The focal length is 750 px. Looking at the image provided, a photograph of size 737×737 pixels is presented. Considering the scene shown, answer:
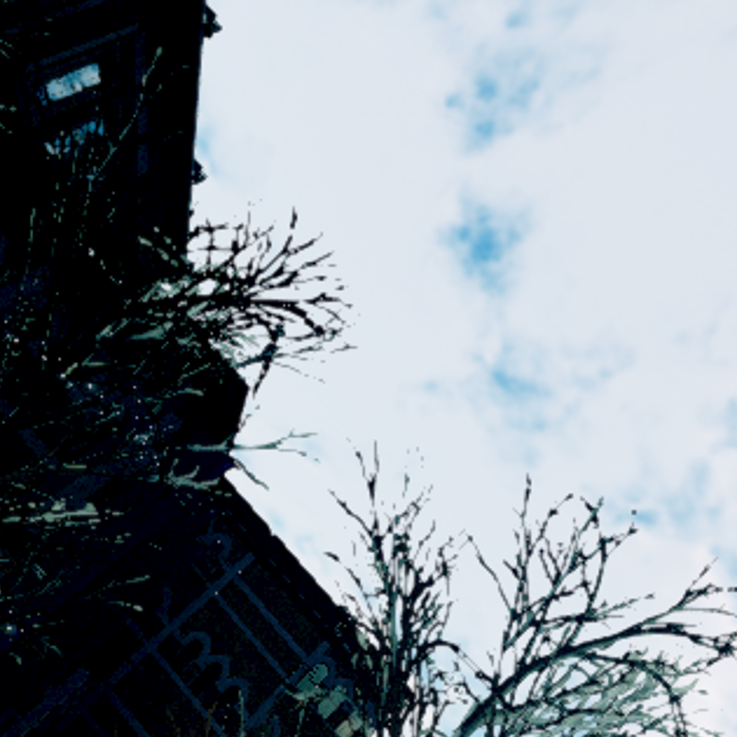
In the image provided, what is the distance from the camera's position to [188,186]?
19.3 meters

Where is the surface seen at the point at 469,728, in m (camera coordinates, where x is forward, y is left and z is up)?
(6.91, -0.93, -3.22)

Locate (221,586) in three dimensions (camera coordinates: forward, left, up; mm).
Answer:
(26734, 4929, -7369)

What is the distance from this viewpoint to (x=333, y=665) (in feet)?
87.6

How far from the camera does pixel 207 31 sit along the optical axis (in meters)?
14.9

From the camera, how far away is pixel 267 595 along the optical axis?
89.0 feet

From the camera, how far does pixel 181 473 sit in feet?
37.4

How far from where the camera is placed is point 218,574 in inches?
1064

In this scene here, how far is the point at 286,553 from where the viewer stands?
27.6m

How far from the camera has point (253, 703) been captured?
25.7m

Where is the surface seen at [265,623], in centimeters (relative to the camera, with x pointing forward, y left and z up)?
(2676, 341, -868)

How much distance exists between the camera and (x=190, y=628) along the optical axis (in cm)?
2616
